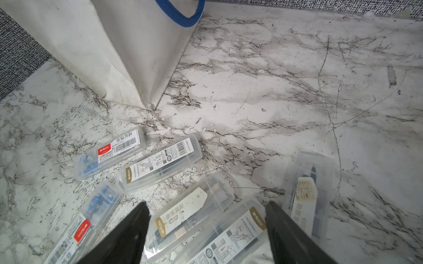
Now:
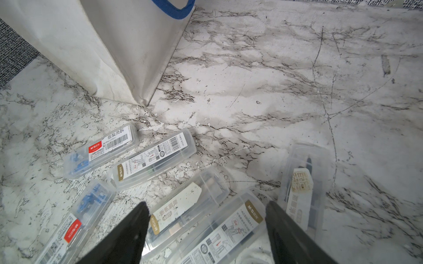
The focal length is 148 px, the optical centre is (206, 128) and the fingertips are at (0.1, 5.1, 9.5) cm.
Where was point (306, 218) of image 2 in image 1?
[310, 227]
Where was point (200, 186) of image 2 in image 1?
[205, 191]
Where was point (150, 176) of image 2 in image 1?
[157, 180]
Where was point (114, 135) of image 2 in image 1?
[122, 138]
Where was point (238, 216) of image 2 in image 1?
[242, 222]
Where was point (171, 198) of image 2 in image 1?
[177, 202]
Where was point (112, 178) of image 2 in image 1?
[120, 181]
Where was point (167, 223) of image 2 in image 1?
[173, 227]
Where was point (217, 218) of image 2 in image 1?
[222, 223]
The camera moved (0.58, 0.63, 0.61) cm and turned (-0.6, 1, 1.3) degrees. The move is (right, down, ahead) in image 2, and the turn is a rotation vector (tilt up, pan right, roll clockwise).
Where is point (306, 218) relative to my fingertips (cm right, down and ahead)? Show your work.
Same point in image 1: (310, 227)
Lens distortion: small
Corrected for the turn = (310, 227) rotated by (0.6, -1, -1.3) degrees = (308, 221)
Parallax in y = 221 - 218 = 3 px, too small to triangulate
Estimated depth ~ 17.4 cm
Right of the camera ~ 11.8 cm
Down from the camera ~ 10.0 cm
Offset = (right, down, depth) - fingertips = (11.8, 10.0, 17.4) - (0.1, 5.1, 9.5) = (11.7, 4.9, 7.9) cm
Would closing now pinch that exact spot? no
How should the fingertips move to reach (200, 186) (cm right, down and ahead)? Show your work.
Same point in image 1: (205, 191)
Lens distortion: small
Corrected for the turn = (205, 191) rotated by (0.6, -1, -1.3) degrees = (204, 189)
Parallax in x = 204 - 200 = 4 px, too small to triangulate
Estimated depth ~ 19.8 cm
Right of the camera ~ -0.8 cm
Down from the camera ~ 7.2 cm
Offset = (right, down, depth) - fingertips = (-0.8, 7.2, 19.8) - (0.1, 5.1, 9.5) = (-0.9, 2.1, 10.3) cm
Would closing now pinch that exact spot? no
